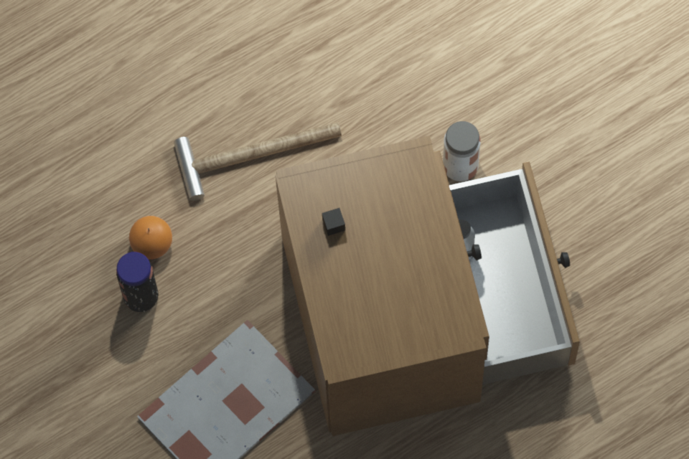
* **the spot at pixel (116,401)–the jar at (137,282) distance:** 0.2m.
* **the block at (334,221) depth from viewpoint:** 4.4m.
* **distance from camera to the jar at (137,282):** 4.6m.
